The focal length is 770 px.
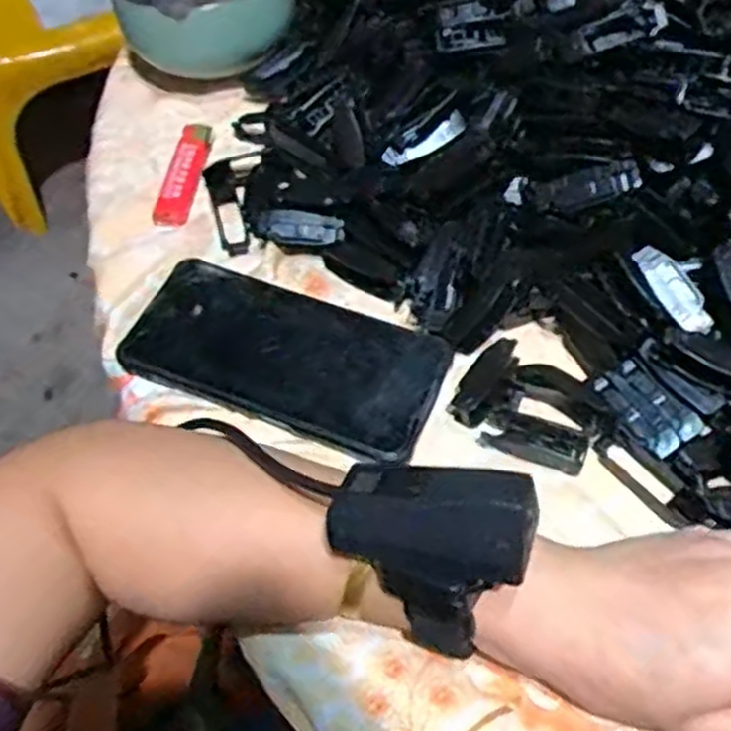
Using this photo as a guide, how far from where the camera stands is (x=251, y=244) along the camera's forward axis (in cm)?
45.1

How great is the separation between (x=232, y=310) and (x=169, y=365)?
0.046 meters

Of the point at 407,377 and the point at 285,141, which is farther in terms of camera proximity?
the point at 285,141

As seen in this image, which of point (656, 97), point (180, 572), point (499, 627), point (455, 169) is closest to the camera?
point (499, 627)

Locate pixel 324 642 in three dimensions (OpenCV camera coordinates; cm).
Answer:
(-1.8, 11.9, 33.0)

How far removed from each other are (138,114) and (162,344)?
8.15 inches

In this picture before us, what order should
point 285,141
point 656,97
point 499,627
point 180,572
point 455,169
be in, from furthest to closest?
point 285,141, point 455,169, point 656,97, point 180,572, point 499,627

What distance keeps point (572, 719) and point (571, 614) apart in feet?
0.180

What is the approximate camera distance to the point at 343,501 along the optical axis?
0.271m

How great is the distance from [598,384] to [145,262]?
260mm

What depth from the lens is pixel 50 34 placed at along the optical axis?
1.307m

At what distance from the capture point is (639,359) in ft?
1.226

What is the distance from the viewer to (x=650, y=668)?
0.268m

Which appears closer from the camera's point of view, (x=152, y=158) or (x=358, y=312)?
(x=358, y=312)

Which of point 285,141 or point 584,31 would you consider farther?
point 285,141

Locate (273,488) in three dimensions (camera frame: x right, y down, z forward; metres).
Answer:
(-0.038, 0.052, 0.321)

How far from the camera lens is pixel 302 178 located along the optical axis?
0.455m

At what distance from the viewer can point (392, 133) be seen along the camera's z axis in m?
0.434

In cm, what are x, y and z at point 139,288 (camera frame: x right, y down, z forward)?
(-12.8, -4.3, 43.2)

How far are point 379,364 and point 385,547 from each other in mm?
147

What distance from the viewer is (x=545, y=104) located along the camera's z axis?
1.333 ft

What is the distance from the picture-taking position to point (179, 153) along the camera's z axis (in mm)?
483

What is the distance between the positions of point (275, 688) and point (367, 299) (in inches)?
8.07
